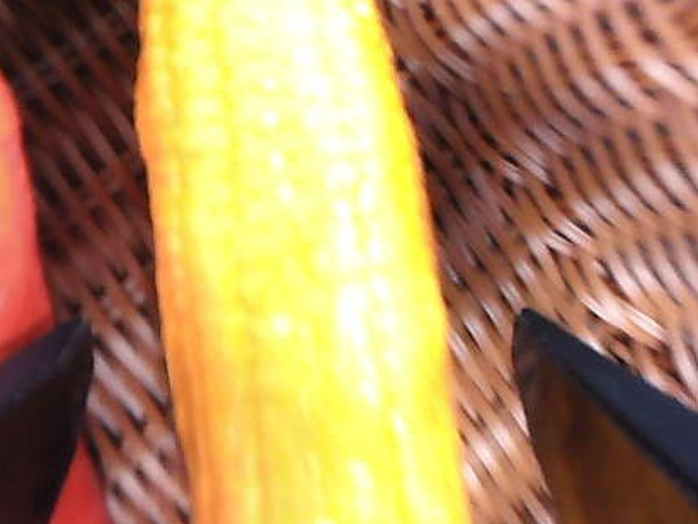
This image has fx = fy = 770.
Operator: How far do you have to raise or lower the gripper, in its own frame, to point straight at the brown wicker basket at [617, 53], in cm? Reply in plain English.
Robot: The gripper's vertical error to the brown wicker basket at [617, 53], expressed in its own frame, is 4.0 centimetres up.
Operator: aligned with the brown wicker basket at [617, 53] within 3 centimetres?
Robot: No.
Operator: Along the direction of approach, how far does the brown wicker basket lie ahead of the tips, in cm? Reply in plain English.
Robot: The brown wicker basket is 2.4 centimetres ahead.
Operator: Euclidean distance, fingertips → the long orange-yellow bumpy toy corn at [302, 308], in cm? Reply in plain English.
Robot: The long orange-yellow bumpy toy corn is 1.2 centimetres away.
